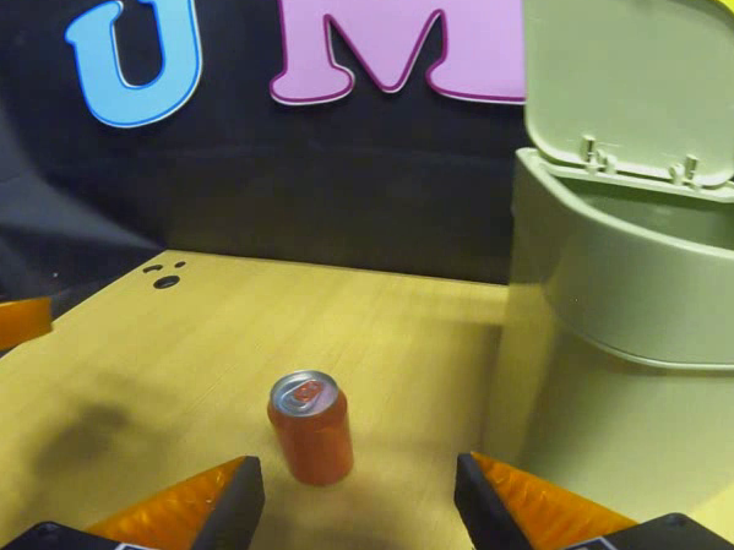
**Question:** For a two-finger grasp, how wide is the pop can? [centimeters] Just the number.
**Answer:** 5.4

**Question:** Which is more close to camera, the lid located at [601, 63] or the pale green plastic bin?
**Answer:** pale green plastic bin

